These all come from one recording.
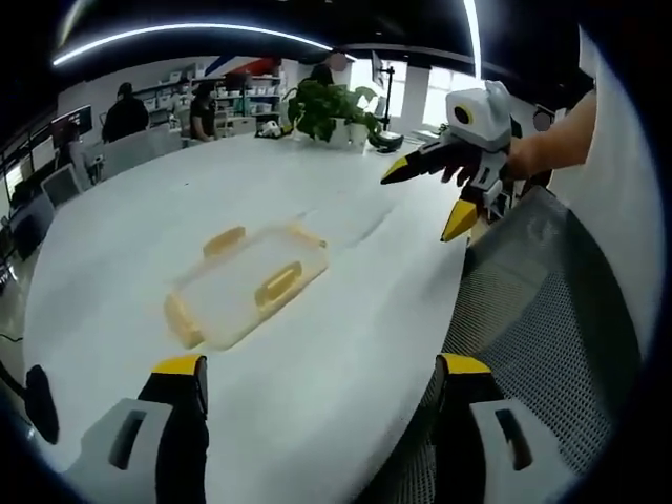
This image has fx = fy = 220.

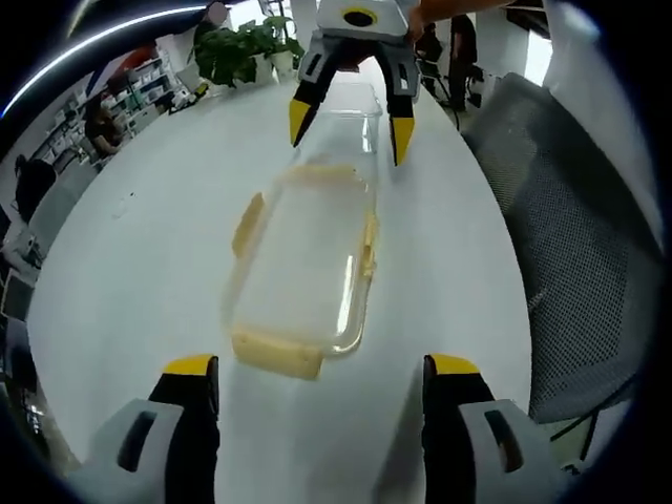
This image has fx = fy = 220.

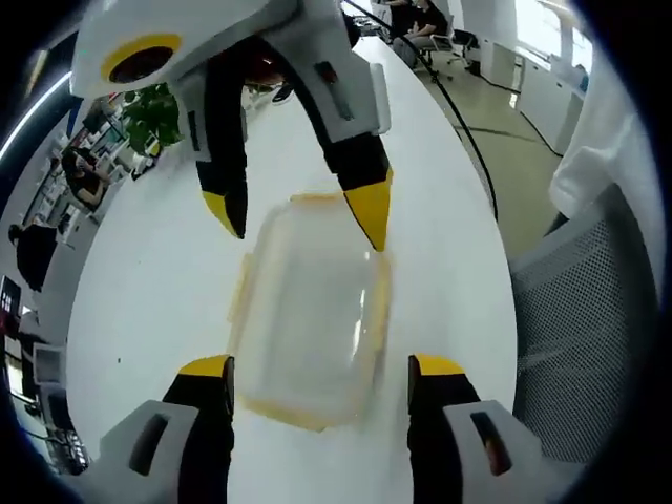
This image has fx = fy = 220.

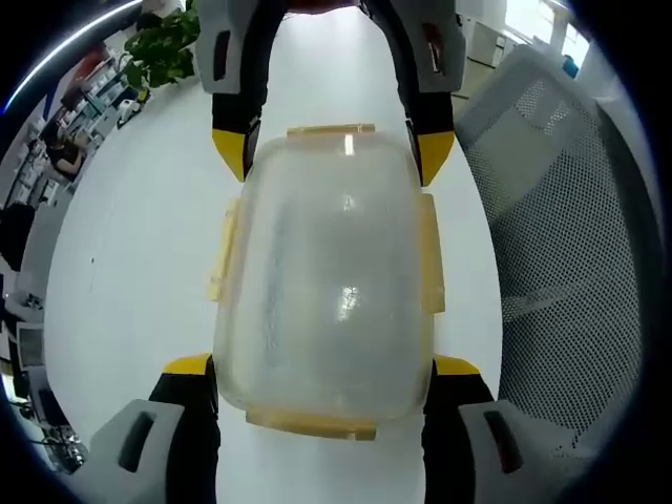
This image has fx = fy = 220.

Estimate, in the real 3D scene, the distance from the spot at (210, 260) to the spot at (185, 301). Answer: 52mm
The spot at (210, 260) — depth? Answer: 199mm
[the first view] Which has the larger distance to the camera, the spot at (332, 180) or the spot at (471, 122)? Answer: the spot at (332, 180)
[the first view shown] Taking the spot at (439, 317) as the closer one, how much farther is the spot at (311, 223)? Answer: 125mm
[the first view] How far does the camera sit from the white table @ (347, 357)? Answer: 178mm
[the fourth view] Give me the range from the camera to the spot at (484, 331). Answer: 145mm
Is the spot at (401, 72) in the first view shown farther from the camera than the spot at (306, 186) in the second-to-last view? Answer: yes
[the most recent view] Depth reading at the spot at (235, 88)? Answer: 80mm
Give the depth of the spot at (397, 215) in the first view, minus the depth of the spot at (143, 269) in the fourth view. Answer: 175mm
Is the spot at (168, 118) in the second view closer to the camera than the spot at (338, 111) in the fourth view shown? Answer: no
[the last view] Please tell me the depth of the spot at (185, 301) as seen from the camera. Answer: 189mm
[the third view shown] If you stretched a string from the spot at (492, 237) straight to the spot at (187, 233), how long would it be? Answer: 458mm
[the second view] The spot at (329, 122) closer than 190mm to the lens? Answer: no
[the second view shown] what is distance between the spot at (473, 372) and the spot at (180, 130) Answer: 776mm
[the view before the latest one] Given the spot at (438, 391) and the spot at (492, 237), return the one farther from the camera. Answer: the spot at (492, 237)
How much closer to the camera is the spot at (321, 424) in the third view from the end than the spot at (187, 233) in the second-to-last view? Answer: 216mm
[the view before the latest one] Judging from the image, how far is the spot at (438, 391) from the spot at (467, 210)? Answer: 229mm
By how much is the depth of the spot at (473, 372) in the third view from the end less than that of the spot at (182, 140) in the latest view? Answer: 215mm
